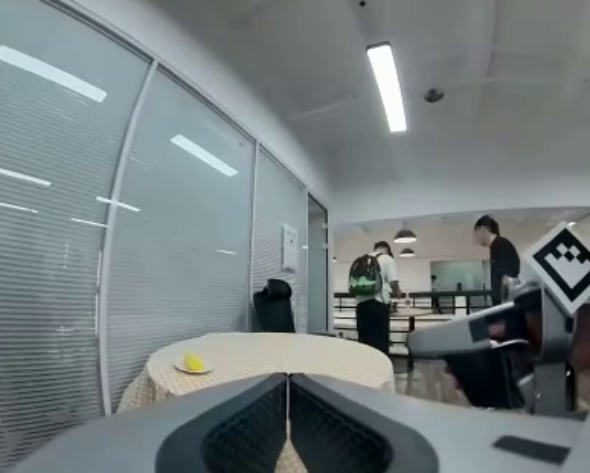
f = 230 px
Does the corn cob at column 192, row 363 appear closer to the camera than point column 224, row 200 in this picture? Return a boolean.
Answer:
true
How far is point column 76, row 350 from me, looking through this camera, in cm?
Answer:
64.4 cm
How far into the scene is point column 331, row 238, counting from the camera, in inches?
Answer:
145.0 in
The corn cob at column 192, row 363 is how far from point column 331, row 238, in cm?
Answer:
320.1 cm
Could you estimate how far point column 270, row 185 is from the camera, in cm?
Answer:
221.1 cm
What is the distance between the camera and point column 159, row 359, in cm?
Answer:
70.4 cm
